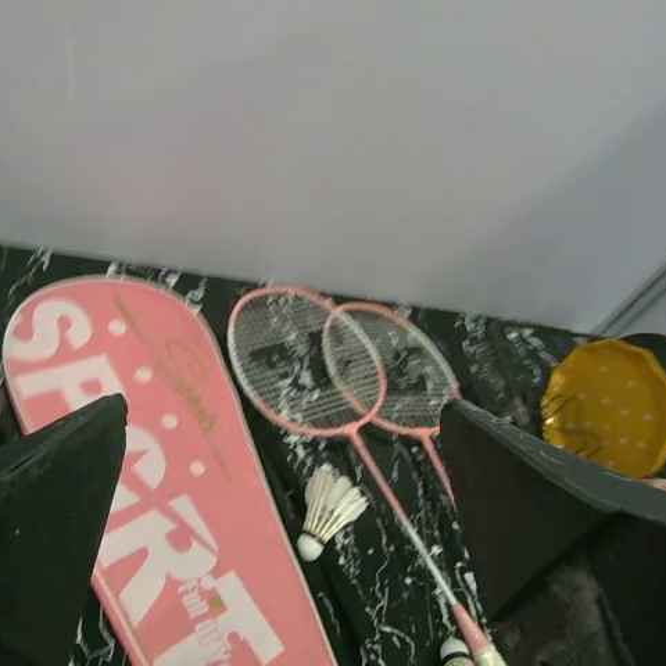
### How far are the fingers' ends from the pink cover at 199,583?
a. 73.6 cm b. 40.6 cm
b

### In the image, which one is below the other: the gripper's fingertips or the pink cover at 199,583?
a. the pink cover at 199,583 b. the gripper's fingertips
a

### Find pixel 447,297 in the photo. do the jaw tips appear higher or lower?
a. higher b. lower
b

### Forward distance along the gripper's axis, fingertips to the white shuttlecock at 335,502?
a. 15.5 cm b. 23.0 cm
a

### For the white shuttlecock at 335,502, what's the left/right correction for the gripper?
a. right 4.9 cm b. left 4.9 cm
a

